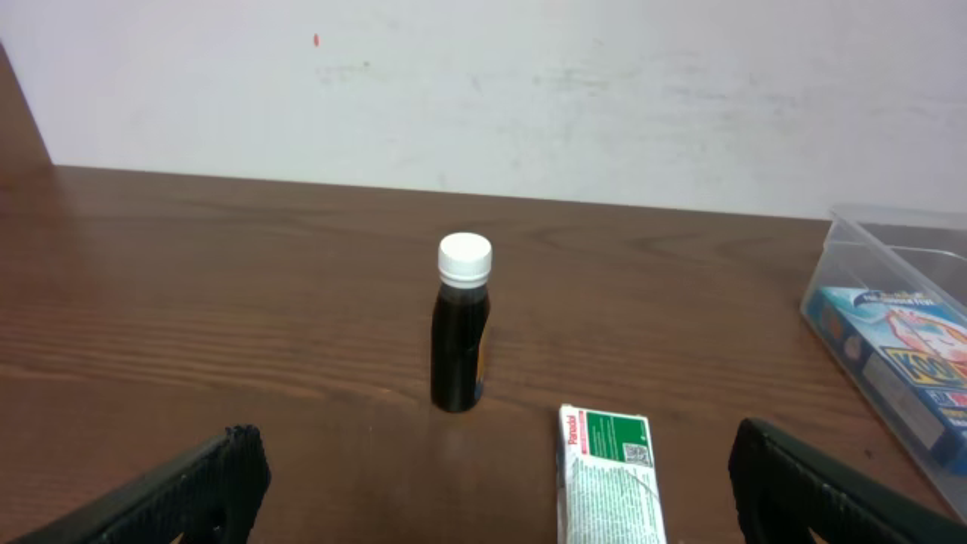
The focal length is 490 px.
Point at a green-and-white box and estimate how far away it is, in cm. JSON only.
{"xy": [609, 505], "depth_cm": 23.3}
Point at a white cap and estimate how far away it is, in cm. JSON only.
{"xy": [461, 262], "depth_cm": 26.7}
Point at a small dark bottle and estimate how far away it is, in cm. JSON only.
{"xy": [461, 310], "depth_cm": 27.9}
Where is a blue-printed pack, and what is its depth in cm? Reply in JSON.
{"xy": [895, 337], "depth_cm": 33.7}
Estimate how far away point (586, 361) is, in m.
0.368
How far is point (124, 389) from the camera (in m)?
0.318
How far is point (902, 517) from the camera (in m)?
0.059
